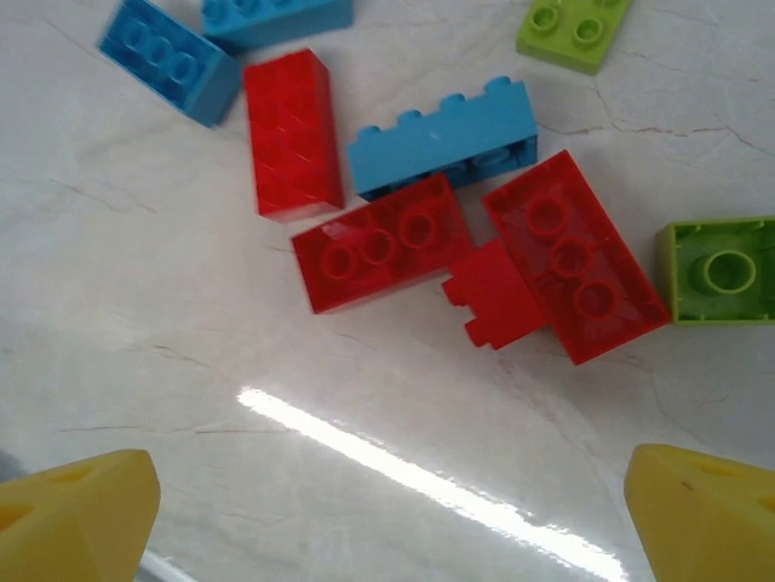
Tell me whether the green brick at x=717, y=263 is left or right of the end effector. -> right
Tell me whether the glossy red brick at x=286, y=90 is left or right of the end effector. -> left
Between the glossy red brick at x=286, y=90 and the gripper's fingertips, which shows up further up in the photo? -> the glossy red brick at x=286, y=90
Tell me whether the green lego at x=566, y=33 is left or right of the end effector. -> right
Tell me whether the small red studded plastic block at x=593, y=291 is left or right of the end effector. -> right
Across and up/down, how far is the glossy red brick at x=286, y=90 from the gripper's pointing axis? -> left by 4.1 centimetres, then up by 6.1 centimetres
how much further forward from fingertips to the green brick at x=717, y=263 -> 6.9 centimetres
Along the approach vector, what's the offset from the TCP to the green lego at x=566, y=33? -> 12.5 centimetres
